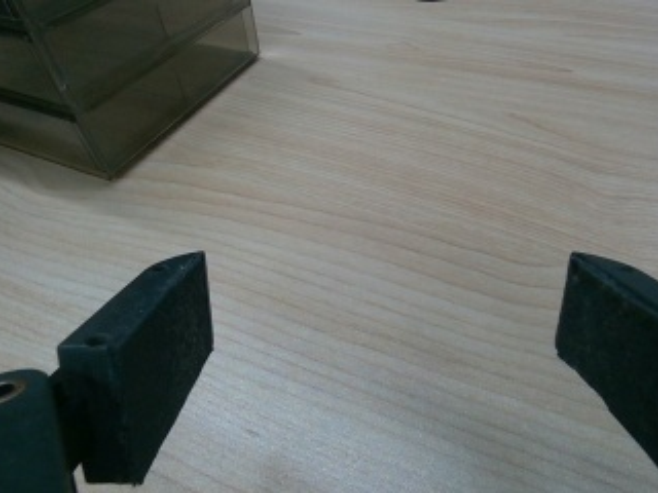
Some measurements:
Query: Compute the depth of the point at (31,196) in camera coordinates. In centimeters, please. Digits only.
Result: 21.4
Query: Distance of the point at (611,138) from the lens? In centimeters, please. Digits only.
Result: 21.0
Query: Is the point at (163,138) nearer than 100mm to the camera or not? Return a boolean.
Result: false
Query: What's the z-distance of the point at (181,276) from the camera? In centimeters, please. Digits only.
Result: 8.4
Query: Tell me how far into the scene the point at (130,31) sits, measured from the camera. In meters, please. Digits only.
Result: 0.197
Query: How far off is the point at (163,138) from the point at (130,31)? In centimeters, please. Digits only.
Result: 5.5
